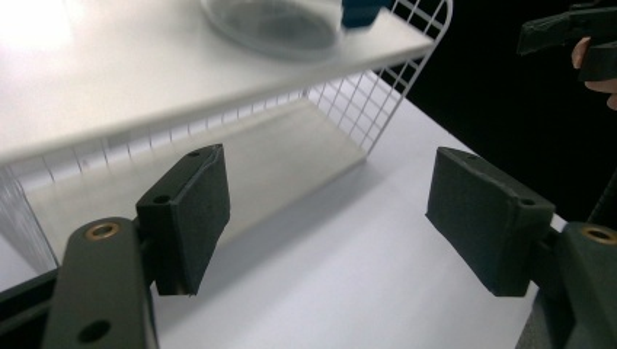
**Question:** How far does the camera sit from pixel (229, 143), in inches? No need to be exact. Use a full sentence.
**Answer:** The distance from the camera to pixel (229, 143) is 17 inches.

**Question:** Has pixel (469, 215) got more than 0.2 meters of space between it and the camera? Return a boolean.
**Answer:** False

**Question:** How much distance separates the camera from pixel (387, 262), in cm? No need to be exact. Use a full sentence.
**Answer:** Pixel (387, 262) sits 39 centimeters from the camera.

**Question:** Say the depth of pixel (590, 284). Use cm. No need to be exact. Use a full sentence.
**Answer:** Looking through the camera, pixel (590, 284) is about 6 centimeters away.

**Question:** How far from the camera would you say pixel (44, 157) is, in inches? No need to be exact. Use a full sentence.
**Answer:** The range from the camera to pixel (44, 157) is 5 inches.

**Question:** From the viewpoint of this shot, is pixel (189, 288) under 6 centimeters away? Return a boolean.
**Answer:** False

